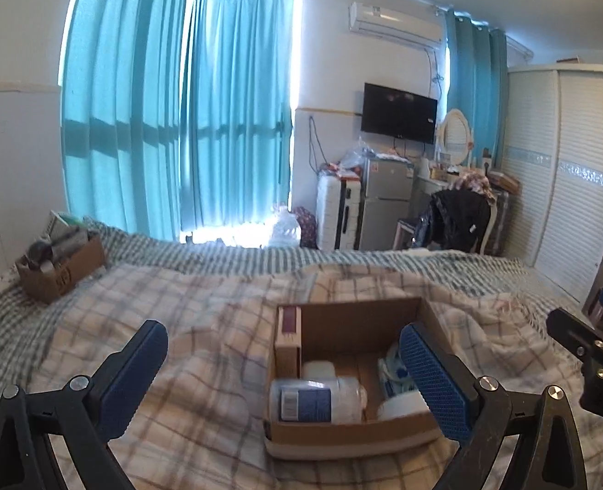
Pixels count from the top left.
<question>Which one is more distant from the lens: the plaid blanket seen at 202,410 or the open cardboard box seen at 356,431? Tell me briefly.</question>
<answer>That's the plaid blanket.</answer>
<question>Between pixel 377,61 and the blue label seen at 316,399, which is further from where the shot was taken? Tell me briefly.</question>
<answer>Pixel 377,61 is deeper.</answer>
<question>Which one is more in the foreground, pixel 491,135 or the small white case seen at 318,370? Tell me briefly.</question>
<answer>That would be the small white case seen at 318,370.</answer>
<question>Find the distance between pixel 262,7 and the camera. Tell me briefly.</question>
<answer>Somewhere near 180 cm.</answer>
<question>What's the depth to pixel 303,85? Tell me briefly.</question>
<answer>Maybe 205 cm.</answer>
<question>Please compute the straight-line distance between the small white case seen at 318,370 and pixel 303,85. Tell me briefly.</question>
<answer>Somewhere around 225 cm.</answer>
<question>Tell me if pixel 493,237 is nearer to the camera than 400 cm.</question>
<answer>Yes</answer>
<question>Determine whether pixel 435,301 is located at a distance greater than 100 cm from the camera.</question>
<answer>No</answer>
